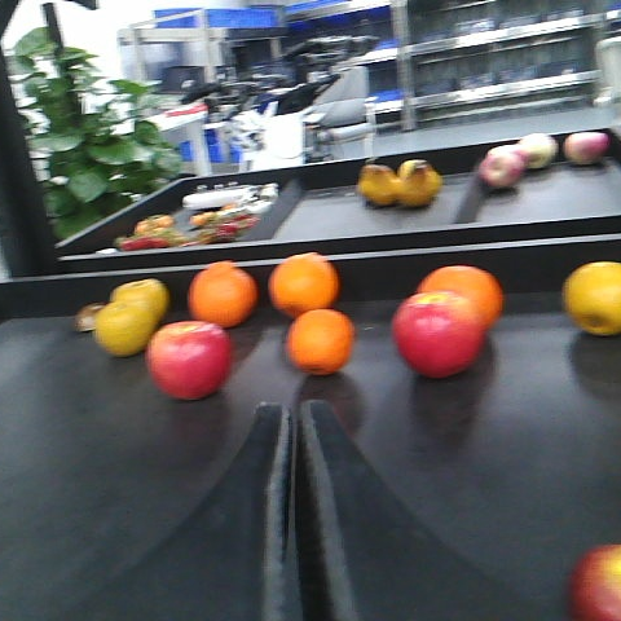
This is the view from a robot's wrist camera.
How wide does the hand have to open to take the brighter red apple at <190, 352> in cm? Tell me briefly. About 9.7cm, judging by the image.
How far off is the brighter red apple at <190, 352> from whoever took this picture in cm? Tell me briefly. That's 72.6cm.
